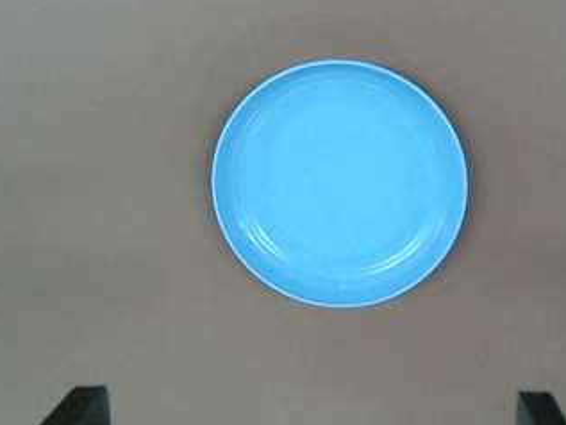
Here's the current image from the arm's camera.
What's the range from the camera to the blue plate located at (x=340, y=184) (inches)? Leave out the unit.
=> 21.8
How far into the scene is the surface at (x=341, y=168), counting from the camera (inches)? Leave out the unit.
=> 21.7
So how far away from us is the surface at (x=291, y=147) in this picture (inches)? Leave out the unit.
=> 21.7
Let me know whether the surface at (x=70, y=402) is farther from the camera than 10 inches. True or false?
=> false
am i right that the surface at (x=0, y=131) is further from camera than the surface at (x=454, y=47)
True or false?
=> true
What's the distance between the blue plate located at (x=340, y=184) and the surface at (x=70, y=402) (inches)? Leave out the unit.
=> 16.5
